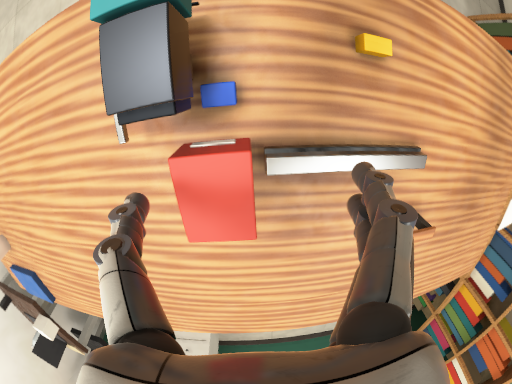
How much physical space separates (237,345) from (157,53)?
2.614 meters

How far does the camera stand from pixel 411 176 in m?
0.303

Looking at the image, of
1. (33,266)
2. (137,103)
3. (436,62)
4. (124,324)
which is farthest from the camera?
(33,266)

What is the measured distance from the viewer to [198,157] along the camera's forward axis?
0.535ft

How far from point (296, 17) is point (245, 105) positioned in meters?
0.135

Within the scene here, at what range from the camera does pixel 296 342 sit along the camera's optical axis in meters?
1.954

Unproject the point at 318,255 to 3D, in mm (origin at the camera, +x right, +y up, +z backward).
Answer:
(116, -118, -370)

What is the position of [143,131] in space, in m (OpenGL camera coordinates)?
(-0.154, 0.083, -0.253)

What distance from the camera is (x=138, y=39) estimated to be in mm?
107

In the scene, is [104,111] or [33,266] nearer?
[104,111]

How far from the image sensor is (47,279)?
1.391ft

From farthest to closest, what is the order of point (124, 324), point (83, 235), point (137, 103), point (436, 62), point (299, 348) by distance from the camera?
point (299, 348)
point (83, 235)
point (436, 62)
point (137, 103)
point (124, 324)

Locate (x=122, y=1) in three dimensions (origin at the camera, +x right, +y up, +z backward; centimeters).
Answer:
(-9.5, 13.6, -8.4)

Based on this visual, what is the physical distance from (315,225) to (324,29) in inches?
11.55

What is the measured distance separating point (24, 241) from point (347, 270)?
895mm

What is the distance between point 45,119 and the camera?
22.1cm

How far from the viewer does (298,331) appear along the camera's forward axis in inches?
77.22

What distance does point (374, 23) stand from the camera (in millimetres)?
192

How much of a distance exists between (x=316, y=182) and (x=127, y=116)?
254 mm

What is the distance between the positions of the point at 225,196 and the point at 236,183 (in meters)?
0.016

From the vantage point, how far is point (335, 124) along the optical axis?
26.2cm

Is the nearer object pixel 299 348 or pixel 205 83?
pixel 205 83
